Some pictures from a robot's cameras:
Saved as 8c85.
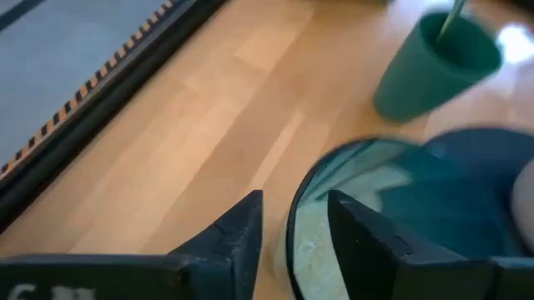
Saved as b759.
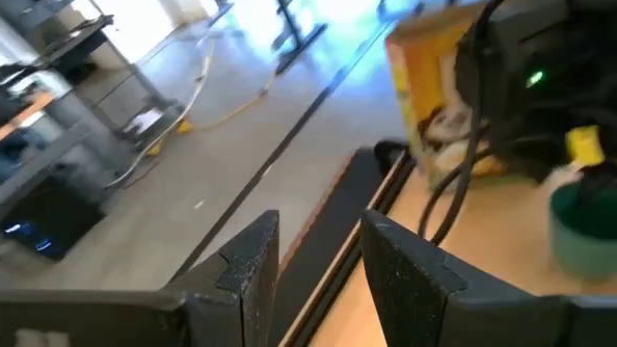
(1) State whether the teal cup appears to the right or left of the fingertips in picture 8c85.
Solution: Right.
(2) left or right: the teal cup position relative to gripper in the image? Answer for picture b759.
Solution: Right.
